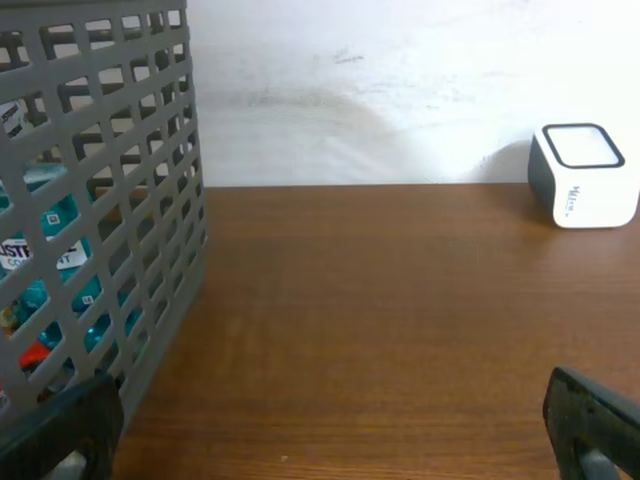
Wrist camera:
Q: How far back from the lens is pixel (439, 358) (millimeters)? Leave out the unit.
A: 330
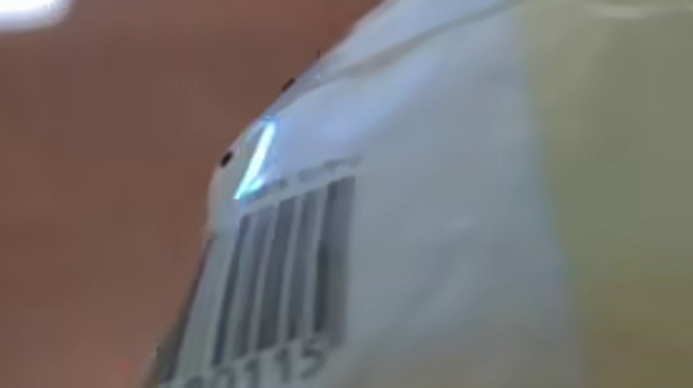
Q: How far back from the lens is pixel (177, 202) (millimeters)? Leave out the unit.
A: 503
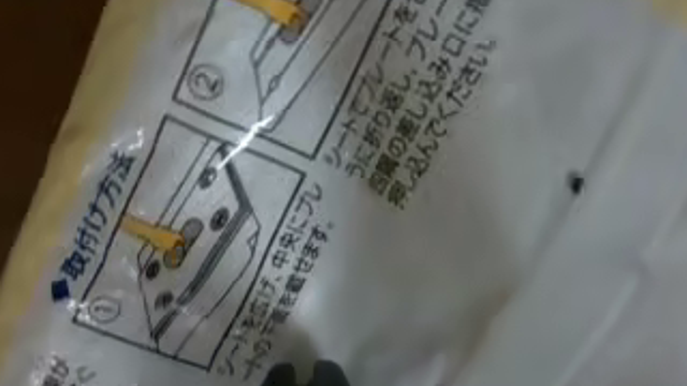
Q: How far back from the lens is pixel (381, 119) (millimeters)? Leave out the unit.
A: 93
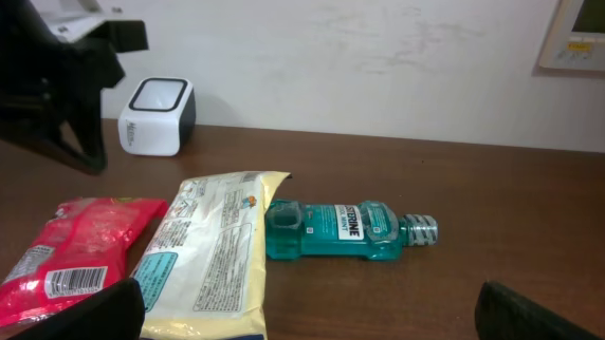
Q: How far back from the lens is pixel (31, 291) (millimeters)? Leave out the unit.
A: 264
